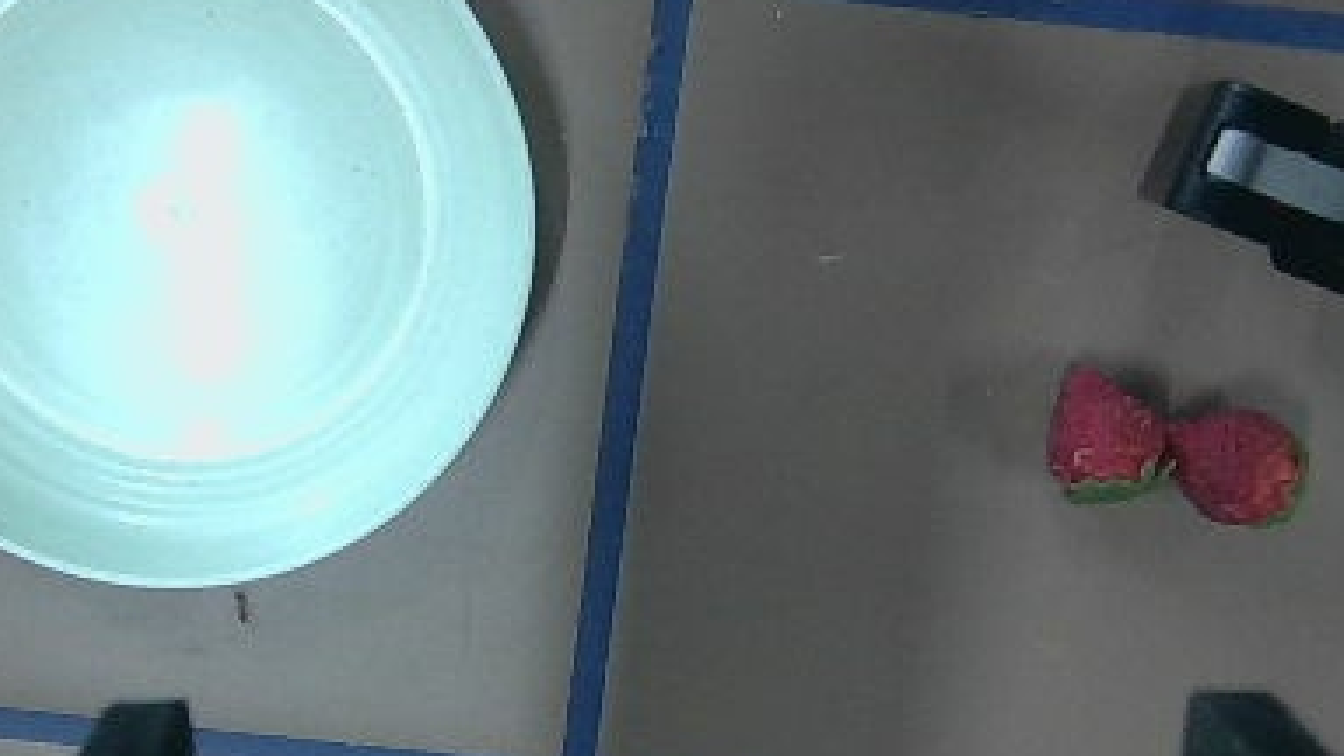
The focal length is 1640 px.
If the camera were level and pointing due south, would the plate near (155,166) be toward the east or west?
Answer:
East
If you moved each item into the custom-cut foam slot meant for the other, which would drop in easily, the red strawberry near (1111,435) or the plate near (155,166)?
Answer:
The red strawberry
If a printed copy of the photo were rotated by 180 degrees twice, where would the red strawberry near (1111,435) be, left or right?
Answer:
Right
